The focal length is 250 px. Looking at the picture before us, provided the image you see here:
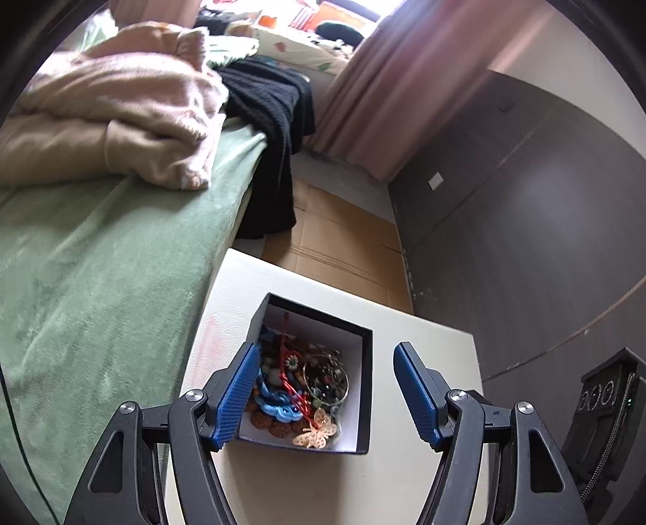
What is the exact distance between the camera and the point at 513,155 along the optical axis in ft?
2.253

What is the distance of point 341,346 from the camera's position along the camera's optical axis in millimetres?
237

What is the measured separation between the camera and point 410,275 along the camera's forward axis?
1129 millimetres

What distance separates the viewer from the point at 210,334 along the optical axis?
7.88 inches

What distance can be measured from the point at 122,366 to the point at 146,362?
2.4 cm

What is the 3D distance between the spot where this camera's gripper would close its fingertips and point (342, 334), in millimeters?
96

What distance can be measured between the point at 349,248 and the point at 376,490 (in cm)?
94.4

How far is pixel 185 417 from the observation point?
6.1cm

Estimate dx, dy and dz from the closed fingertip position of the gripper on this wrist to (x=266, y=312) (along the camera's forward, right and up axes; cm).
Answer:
(6.8, -4.7, 0.9)

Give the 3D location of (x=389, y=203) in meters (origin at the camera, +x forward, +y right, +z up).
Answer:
(1.490, 0.411, 0.488)

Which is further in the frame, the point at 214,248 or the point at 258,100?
the point at 258,100

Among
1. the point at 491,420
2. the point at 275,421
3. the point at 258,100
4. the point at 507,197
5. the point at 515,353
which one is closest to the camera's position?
the point at 491,420

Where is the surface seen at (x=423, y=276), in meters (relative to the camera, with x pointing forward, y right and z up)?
(1.042, 0.437, 0.017)

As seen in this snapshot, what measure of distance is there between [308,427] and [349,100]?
4.603 feet

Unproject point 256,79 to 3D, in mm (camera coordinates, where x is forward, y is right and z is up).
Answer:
(610, -231, 677)

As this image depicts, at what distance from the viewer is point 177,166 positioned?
0.803ft

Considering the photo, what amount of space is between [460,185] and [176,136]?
1.113 m

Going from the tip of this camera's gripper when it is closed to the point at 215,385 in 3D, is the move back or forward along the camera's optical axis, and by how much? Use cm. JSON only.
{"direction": "back", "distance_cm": 5.0}

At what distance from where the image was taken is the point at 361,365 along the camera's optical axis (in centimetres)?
20.6

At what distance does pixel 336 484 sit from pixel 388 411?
102 millimetres

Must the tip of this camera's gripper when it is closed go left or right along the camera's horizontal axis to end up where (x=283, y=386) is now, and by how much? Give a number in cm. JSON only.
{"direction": "left", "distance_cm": 3.2}

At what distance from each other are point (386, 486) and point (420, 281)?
37.95 inches

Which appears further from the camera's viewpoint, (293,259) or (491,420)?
(293,259)

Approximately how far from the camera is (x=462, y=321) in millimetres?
774

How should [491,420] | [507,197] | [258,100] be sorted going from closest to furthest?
[491,420]
[258,100]
[507,197]

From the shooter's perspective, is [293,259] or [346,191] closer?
[293,259]

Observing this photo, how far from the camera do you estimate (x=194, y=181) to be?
0.264 metres
